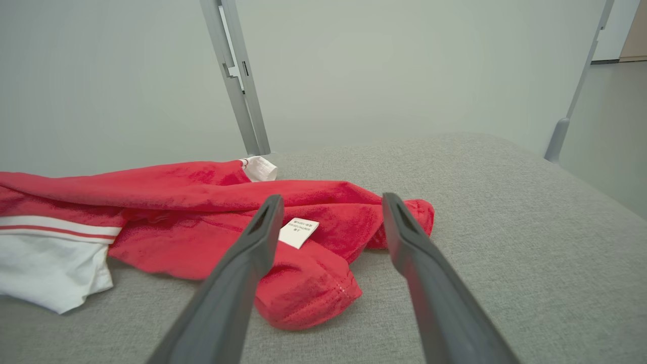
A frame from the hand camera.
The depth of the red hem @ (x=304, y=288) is 170 millimetres.
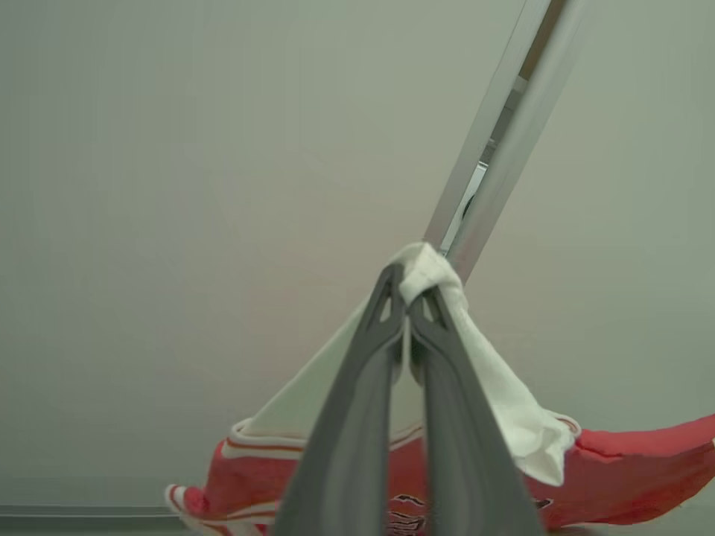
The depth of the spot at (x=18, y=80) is 302 millimetres.
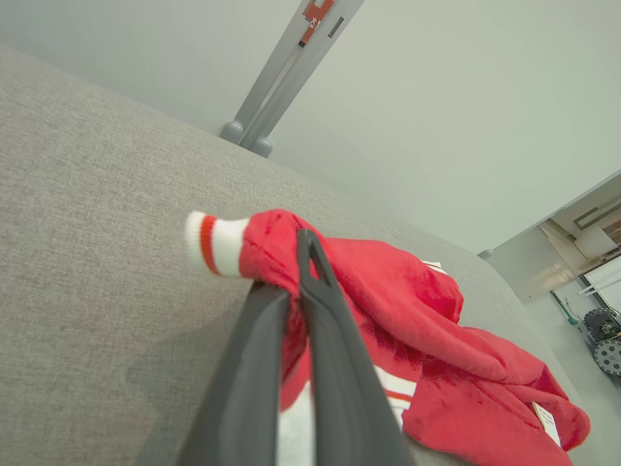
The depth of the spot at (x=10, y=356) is 120 millimetres.
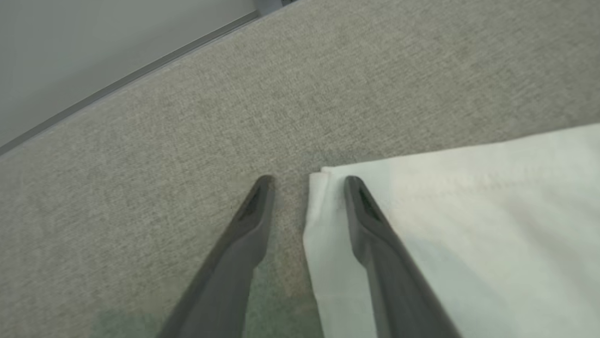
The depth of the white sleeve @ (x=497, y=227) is 98 millimetres.
